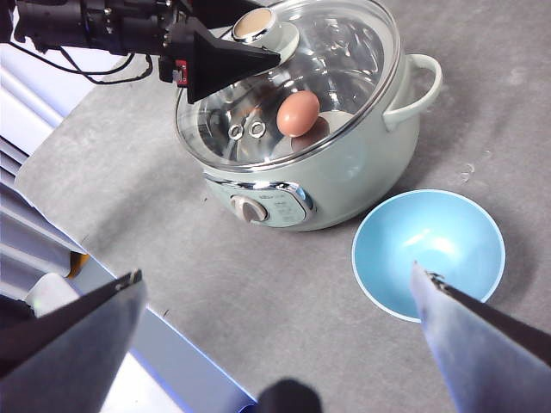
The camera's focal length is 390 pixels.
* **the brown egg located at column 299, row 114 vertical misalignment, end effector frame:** Up 0.5 inches.
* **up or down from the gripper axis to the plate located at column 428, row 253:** Down.
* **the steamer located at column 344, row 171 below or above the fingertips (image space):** Above.
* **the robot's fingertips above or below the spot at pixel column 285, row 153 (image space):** Below.
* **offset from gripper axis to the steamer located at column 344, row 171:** Right 2.2 inches / down 1.0 inches.
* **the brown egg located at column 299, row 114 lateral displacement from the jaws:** Right 0.8 inches.
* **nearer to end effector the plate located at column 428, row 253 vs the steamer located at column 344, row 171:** The steamer.
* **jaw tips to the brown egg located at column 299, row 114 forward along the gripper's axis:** 12.5 inches.
